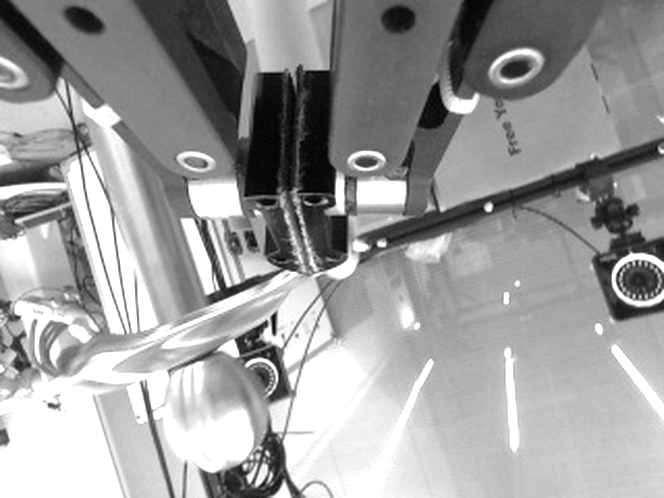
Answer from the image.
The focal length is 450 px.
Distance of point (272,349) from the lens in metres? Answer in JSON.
{"value_m": 1.06}
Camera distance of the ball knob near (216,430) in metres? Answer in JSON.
{"value_m": 0.14}
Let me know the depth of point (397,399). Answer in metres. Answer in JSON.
{"value_m": 2.71}
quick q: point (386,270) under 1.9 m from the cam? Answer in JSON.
{"value": false}
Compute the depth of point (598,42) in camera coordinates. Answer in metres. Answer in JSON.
{"value_m": 2.20}
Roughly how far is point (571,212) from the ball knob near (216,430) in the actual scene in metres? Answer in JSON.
{"value_m": 2.51}
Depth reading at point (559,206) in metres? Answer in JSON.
{"value_m": 2.30}
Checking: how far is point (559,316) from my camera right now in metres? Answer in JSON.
{"value_m": 2.34}
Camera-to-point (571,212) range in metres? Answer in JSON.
{"value_m": 2.28}
